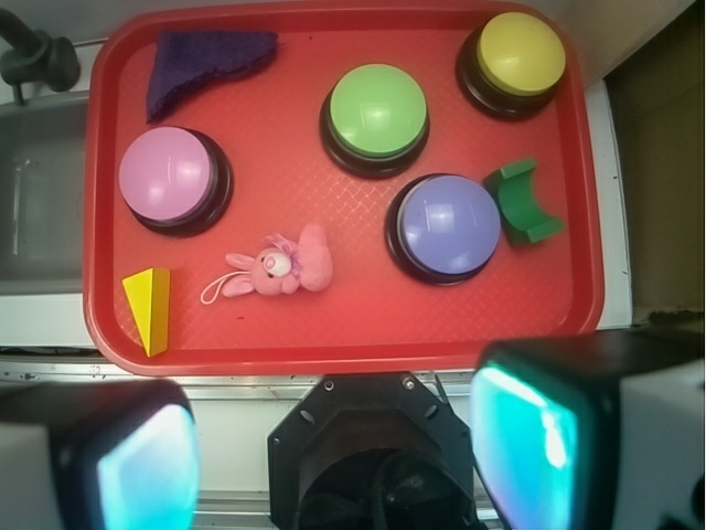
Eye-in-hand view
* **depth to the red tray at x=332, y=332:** 0.292 m
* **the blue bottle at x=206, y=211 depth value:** blue bottle not visible
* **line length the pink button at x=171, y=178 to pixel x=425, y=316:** 0.220 m
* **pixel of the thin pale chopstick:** not visible
